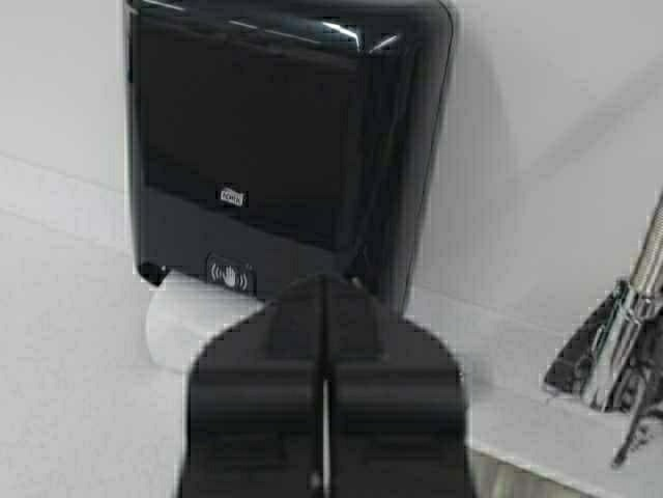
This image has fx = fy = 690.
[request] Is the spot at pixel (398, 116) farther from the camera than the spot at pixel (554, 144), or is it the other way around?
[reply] the spot at pixel (554, 144)
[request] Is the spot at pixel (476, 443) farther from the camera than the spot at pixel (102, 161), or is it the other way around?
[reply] the spot at pixel (102, 161)
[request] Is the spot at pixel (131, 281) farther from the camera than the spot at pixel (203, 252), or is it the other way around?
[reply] the spot at pixel (131, 281)
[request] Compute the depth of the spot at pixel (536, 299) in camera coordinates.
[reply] approx. 75.5 cm
